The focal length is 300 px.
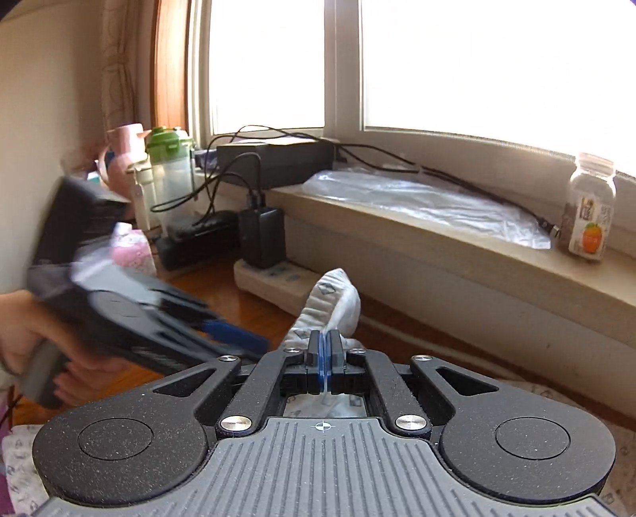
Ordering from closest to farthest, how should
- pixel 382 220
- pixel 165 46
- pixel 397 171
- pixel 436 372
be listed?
1. pixel 436 372
2. pixel 382 220
3. pixel 397 171
4. pixel 165 46

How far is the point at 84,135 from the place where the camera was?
1089 mm

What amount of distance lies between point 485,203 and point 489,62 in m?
0.193

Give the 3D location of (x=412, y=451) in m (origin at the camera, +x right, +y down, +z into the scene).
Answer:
(0.017, 0.036, 0.050)

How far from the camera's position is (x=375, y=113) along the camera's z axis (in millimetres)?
389

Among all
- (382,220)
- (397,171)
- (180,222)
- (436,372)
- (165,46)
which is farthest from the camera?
(165,46)

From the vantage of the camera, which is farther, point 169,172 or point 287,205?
point 169,172

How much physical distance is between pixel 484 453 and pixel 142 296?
0.208m

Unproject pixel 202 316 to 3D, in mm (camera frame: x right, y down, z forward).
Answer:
(-100, 38, 228)

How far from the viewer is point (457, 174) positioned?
31.2cm

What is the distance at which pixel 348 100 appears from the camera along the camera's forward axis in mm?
394

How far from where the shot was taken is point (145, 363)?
0.137 meters

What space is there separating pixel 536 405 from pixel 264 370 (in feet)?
0.250

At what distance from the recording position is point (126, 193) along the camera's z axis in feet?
1.880

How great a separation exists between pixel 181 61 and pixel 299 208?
0.928 meters

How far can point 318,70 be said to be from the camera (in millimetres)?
475

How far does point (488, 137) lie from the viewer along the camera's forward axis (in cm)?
29.1

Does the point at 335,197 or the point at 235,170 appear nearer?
the point at 335,197

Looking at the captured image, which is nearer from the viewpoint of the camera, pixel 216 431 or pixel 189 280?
pixel 216 431

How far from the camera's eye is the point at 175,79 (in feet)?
2.567

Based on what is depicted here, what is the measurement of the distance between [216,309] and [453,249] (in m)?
0.254

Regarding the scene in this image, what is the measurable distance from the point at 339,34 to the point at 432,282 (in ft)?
1.295

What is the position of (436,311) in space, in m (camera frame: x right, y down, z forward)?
(0.110, 0.041, 0.281)
